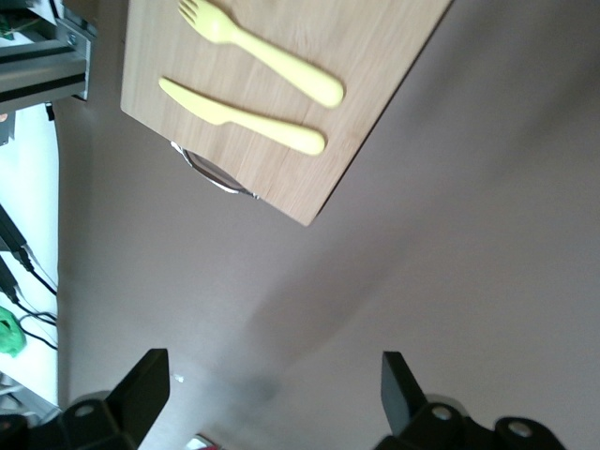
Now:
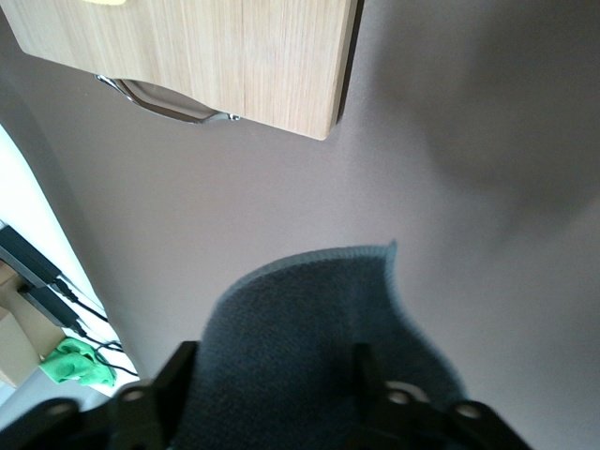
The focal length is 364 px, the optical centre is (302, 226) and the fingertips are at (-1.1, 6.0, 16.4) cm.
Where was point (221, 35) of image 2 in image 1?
[268, 159]
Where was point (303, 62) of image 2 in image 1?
[309, 188]
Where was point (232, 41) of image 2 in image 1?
[274, 165]
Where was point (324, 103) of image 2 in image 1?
[313, 210]
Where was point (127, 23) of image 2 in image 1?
[211, 131]
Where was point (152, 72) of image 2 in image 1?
[214, 157]
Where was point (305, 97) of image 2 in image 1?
[304, 203]
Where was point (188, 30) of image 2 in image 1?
[250, 150]
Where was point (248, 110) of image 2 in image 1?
[268, 197]
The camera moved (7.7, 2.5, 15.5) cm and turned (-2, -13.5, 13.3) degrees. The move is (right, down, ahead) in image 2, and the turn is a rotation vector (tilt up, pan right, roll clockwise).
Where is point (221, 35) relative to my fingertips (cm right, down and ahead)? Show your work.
Match in image 1: (268, 159)
Lens distortion: small
Corrected for the turn = (268, 159) rotated by (2, 13.5, -13.3) degrees = (337, 146)
Shift in x = 337 - 221 = 116 px
Pixels from centre = 337 - 302 = 35 px
Depth = (focal length * move right - pixels from centre * move ahead) / shift = (364 * 7.7 - 35 * 15.5) / 116 = (2802.8 - 542.5) / 116 = 2260.3 / 116 = 19.5 cm
Right of the camera: about -4.4 cm
Down from the camera: about -10.4 cm
Offset = (right, down, depth) - fingertips = (-4.4, -10.4, 19.5) - (-1.1, 6.0, 16.4) = (-3.3, -16.4, 3.1) cm
Between the fingers? no
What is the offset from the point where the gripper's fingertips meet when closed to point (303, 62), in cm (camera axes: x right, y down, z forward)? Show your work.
Match in image 1: (309, 188)
Lens distortion: small
Corrected for the turn = (309, 188) rotated by (2, 13.5, -13.3) degrees = (385, 163)
Shift in y = 163 - 62 = 101 px
Pixels from centre = 163 - 226 = -63 px
Depth = (focal length * move down - pixels from centre * move ahead) / shift = (364 * 2.5 - (-63) * 15.5) / 101 = (910 - (-976.5)) / 101 = 1886.5 / 101 = 18.7 cm
Right of the camera = (x - centre x) * depth / focal length = (303 - 302) * 18.7 / 364 = 0.1 cm
Down from the camera = (y - centre y) * depth / focal length = (62 - 226) * 18.7 / 364 = -8.4 cm
Offset = (right, down, depth) - fingertips = (0.1, -8.4, 18.7) - (-1.1, 6.0, 16.4) = (1.2, -14.4, 2.3) cm
Between the fingers? no
